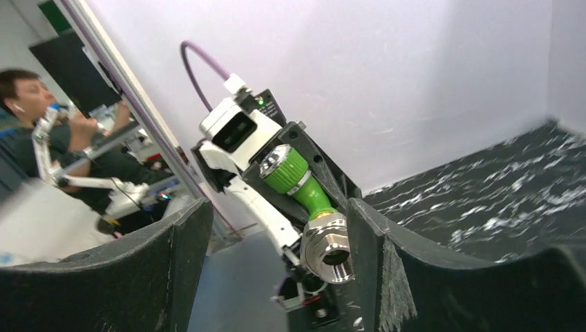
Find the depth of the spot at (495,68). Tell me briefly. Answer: The estimated depth of the spot at (495,68) from the camera is 31.1 in.
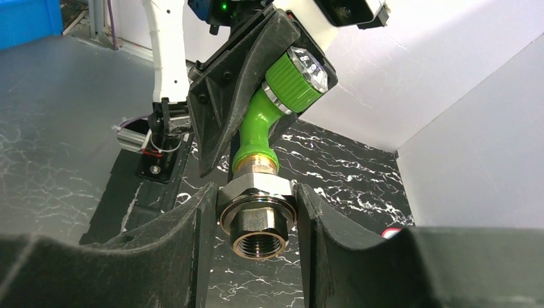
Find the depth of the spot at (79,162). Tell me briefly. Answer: The estimated depth of the spot at (79,162) from the camera is 20.9 in.
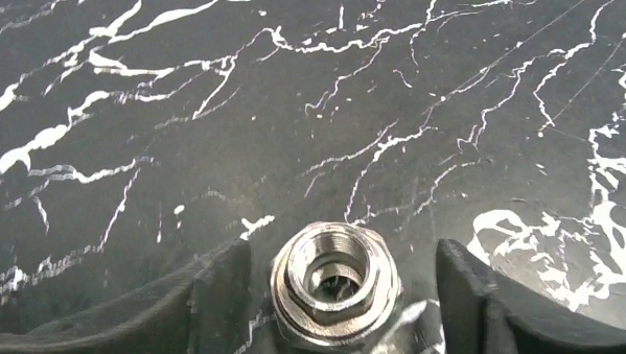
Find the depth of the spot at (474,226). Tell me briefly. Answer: The estimated depth of the spot at (474,226) from the camera is 6.9 in.
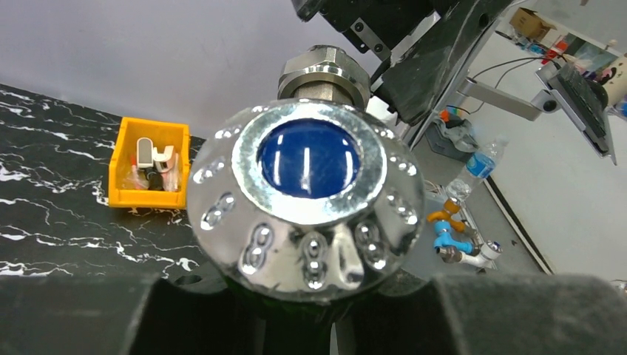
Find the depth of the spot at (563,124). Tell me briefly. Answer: The estimated depth of the spot at (563,124) from the camera is 88.9 in.
